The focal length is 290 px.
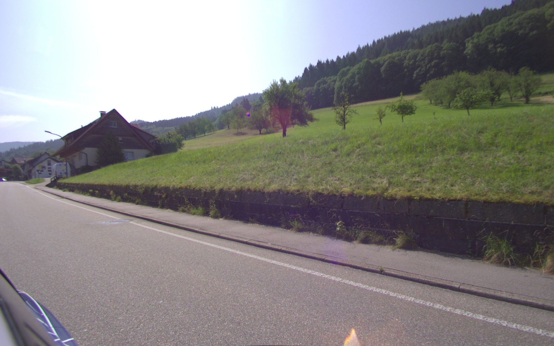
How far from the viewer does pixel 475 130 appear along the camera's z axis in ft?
23.0

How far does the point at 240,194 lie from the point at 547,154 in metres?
7.07

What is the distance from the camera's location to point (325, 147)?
9.25 meters

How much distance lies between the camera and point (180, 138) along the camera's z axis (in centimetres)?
6636

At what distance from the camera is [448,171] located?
5760 mm

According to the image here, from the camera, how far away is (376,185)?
611 cm

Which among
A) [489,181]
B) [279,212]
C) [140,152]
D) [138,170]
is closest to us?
[489,181]

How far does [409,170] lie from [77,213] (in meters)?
12.8

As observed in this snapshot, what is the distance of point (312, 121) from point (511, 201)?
153 ft

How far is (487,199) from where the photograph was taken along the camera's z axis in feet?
15.0

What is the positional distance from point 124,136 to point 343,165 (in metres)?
54.0

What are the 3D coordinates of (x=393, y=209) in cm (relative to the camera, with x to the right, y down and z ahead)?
(238, 71, 569)

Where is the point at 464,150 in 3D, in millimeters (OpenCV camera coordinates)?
(4325, -482, 6475)

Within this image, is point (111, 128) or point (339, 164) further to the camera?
point (111, 128)

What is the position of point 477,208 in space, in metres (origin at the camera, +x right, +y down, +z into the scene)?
(3.42, 0.60, 4.82)

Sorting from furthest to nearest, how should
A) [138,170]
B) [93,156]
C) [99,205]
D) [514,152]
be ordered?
[93,156] → [138,170] → [99,205] → [514,152]

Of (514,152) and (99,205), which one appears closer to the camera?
(514,152)

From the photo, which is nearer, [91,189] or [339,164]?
[339,164]

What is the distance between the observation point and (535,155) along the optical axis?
5.34m

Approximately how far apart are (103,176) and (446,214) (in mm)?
23305

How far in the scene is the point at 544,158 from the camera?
17.0ft

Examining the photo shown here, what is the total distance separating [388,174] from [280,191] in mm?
2776

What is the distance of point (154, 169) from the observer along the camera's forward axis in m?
16.3
